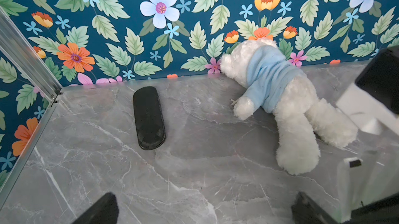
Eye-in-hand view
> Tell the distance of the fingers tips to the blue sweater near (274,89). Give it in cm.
approximately 31.7 cm
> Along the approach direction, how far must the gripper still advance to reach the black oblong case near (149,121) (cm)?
approximately 27.6 cm
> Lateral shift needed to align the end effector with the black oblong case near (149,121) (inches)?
left by 5.0 in
